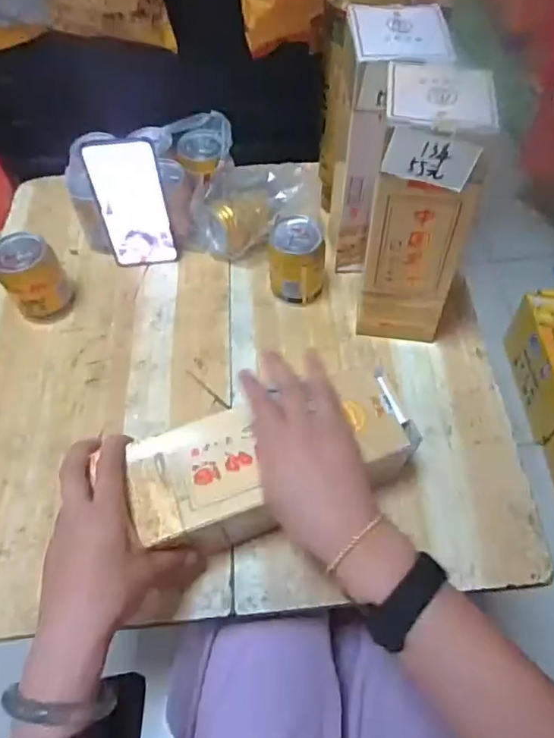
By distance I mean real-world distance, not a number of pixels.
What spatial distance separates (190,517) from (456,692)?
228 mm

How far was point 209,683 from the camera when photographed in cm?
56.4

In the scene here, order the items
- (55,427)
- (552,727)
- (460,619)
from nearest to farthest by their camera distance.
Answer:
(552,727)
(460,619)
(55,427)

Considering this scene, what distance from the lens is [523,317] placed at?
1.189 metres

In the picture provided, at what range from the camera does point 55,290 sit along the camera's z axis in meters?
0.660

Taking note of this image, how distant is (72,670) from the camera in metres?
0.387

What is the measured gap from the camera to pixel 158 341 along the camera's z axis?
0.671 metres

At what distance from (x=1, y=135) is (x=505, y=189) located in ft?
4.213

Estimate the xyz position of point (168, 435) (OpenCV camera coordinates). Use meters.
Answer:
(-0.093, 0.056, 0.514)

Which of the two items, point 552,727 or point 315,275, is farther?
point 315,275

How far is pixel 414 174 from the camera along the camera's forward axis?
1.513 ft

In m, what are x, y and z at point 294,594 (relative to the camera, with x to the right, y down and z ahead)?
(0.017, 0.197, 0.522)

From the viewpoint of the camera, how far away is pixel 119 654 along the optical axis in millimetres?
968

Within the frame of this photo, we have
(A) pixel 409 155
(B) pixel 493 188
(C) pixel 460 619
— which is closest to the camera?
(C) pixel 460 619

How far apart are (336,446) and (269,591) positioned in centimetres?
15.8

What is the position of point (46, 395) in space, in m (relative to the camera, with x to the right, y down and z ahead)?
(-0.245, 0.026, 0.643)

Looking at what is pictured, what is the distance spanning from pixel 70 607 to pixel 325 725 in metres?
0.295

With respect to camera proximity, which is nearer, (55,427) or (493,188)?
(55,427)

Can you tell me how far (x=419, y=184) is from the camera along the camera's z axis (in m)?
0.471

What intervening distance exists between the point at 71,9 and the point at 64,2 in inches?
0.40

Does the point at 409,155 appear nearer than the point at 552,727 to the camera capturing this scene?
No

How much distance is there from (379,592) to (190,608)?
0.205m

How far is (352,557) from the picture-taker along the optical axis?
1.333 feet
